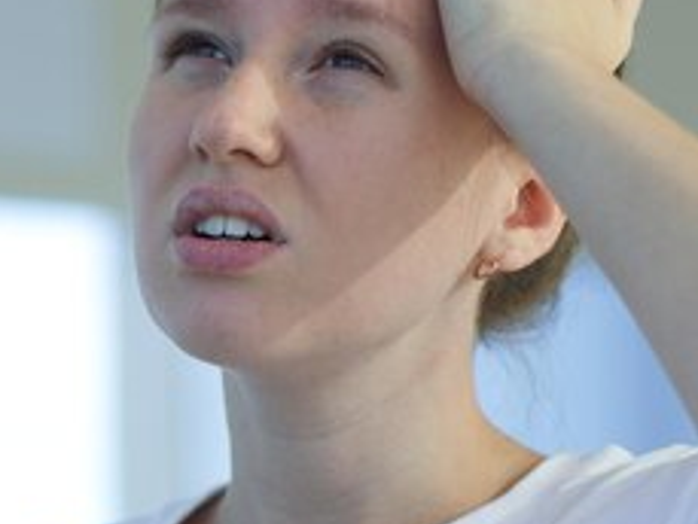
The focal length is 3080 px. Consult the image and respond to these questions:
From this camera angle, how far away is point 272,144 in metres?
1.18

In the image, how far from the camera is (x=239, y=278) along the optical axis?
1189mm

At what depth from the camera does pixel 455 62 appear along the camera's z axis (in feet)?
3.88

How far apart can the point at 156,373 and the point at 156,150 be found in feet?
15.6

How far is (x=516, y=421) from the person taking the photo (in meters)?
2.52

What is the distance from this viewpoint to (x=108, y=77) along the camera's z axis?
5.83 metres

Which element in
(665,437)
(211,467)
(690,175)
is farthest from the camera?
(211,467)

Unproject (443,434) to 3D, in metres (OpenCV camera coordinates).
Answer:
(0.04, 0.07, 1.27)

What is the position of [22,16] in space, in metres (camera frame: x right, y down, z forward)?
(-0.61, -0.46, 5.72)

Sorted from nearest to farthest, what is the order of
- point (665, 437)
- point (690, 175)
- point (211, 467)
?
point (690, 175)
point (665, 437)
point (211, 467)

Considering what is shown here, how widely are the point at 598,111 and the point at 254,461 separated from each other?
0.25 meters

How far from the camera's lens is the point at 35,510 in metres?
5.81

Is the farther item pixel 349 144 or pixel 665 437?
pixel 665 437

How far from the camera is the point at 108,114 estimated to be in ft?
19.1

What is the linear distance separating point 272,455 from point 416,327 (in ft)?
0.27

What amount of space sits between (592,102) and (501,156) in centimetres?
13

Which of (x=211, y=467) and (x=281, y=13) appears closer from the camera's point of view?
(x=281, y=13)

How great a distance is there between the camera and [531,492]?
1.23 meters

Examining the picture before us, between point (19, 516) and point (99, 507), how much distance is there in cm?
18

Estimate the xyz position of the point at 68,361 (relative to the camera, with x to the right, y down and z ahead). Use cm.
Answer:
(-54, 19, 588)

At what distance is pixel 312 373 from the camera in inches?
48.2

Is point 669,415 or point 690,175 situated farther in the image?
point 669,415

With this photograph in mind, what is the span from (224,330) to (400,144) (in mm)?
101
